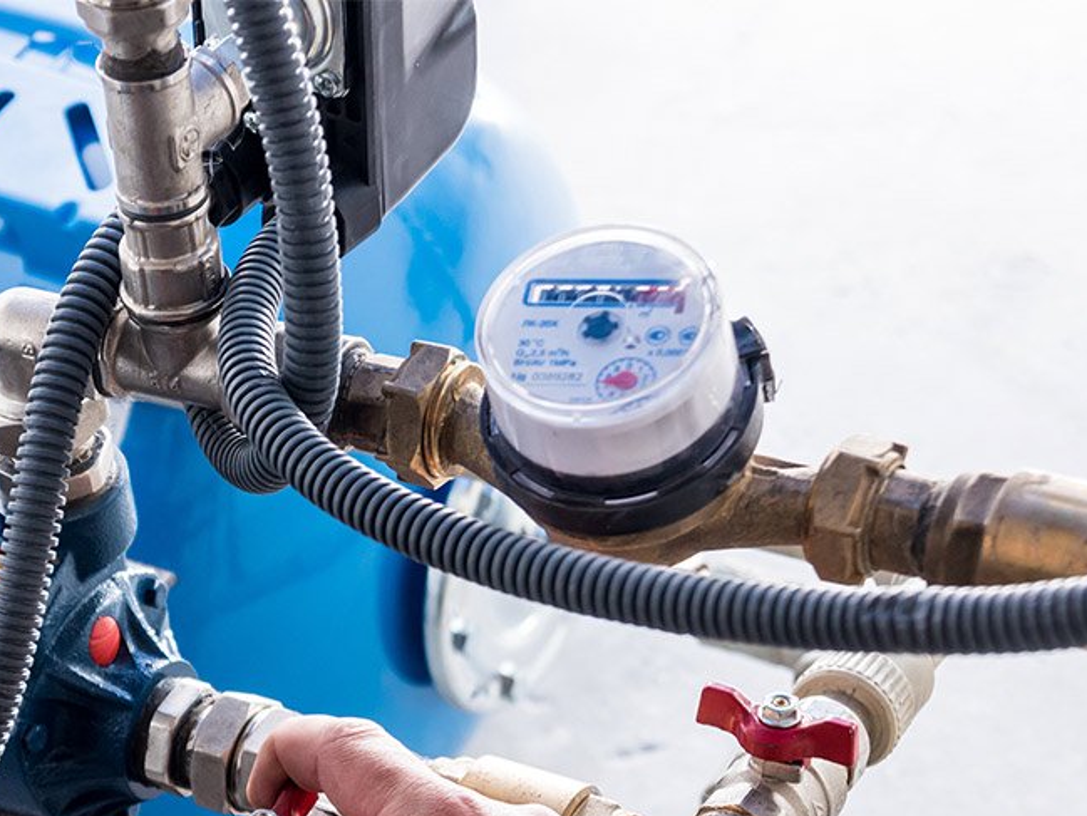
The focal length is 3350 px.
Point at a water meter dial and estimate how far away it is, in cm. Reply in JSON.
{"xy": [617, 382], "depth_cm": 89.8}
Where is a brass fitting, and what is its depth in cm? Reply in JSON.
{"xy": [963, 521], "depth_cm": 88.7}
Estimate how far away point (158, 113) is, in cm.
91.9
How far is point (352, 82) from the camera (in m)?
0.95
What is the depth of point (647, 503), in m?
0.91
